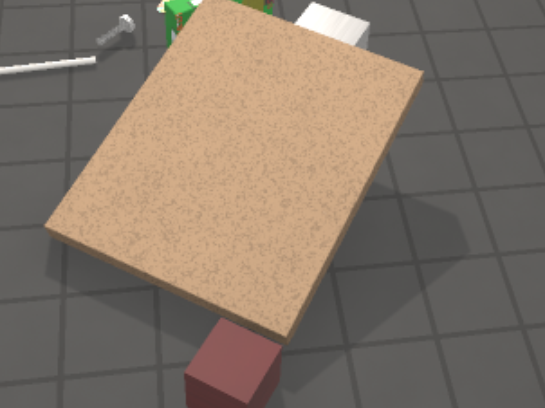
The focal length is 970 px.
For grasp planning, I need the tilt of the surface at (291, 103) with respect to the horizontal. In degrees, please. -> About 13°
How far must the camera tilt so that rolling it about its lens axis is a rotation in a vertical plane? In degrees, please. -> About 51°
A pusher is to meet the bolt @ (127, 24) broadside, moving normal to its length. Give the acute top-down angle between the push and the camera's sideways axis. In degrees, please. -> About 38°
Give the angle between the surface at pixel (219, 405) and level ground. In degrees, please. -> About 90°
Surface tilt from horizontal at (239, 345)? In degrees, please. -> About 0°
